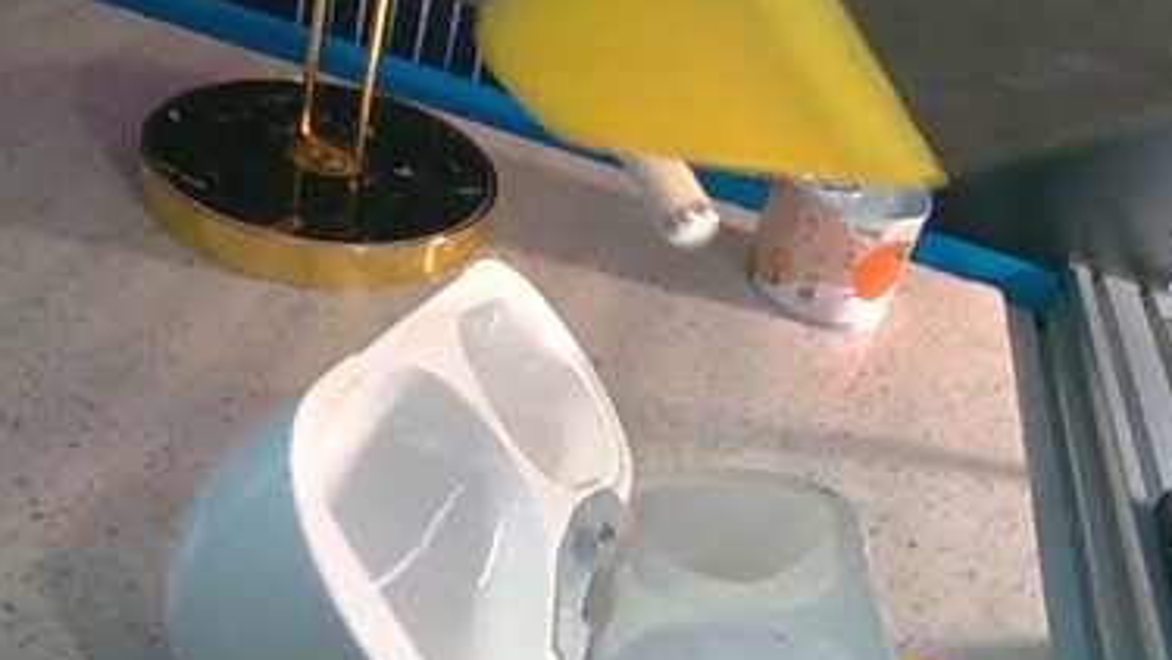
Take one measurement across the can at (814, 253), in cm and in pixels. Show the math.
Actual size ~ 7.4 cm
Edges: (751, 248), (907, 261)
Apparent size = sqrt((907 - 751)**2 + (261 - 248)**2) = 157 px
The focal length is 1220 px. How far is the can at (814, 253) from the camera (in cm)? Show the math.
Distance from the camera = focal length * actual size / apparent size = 1220 * 7.4 / 157 = 57.5 cm
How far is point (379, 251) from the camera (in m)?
0.500
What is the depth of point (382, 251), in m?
0.500
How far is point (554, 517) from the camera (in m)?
0.080
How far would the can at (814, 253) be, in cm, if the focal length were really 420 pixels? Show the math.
Distance from the camera = focal length * actual size / apparent size = 420 * 7.4 / 157 = 19.8 cm
